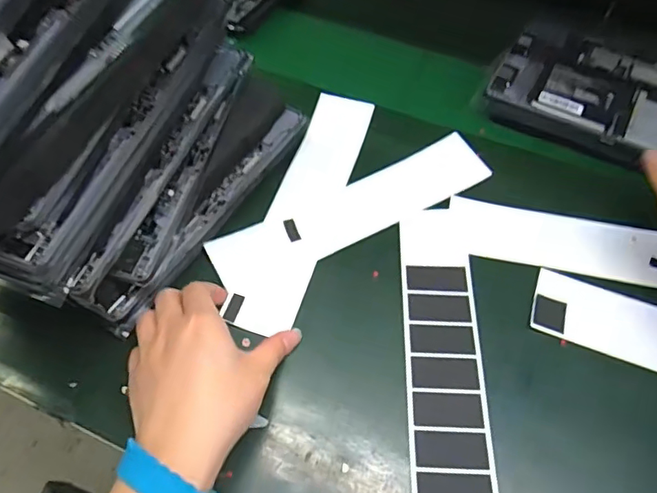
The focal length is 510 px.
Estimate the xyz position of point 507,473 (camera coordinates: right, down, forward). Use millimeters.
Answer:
(121, 153, 345)

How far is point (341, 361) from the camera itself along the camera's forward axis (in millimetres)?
386

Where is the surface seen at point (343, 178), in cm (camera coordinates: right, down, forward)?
(1.5, -6.4, 48.1)

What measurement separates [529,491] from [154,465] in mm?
243

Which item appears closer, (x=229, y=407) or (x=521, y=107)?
(x=229, y=407)

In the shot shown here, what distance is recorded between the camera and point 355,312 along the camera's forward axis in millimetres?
408

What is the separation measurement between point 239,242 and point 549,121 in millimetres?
329

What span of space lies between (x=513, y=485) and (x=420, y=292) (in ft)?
0.495

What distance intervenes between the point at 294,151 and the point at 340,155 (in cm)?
4.5

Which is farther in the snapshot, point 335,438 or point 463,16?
point 463,16

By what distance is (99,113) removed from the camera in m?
0.294

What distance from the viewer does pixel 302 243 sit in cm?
44.2

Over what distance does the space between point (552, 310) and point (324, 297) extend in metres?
0.183

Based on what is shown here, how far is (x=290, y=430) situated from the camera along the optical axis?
356 mm

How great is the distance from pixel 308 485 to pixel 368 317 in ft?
0.429

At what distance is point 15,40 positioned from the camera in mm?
249

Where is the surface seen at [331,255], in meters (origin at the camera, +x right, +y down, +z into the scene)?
(0.003, 0.008, 0.436)

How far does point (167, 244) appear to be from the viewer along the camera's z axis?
38.4 cm

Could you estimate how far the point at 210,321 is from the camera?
33.7 centimetres

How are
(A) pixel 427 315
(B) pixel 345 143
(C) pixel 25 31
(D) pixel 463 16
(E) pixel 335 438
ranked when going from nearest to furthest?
(C) pixel 25 31, (E) pixel 335 438, (A) pixel 427 315, (B) pixel 345 143, (D) pixel 463 16

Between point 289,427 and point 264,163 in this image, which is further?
point 264,163

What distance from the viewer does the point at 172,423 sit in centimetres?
28.6

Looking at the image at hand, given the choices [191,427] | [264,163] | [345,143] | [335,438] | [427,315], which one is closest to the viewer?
[191,427]
